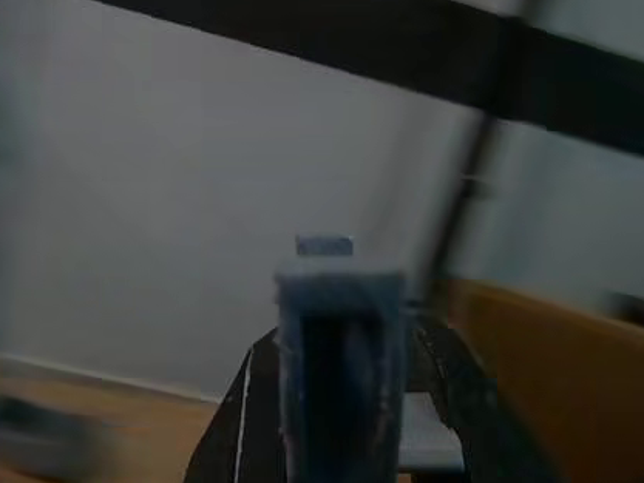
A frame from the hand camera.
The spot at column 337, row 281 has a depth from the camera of 63mm.
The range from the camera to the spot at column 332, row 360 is 64mm.
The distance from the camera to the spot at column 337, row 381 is 65mm.
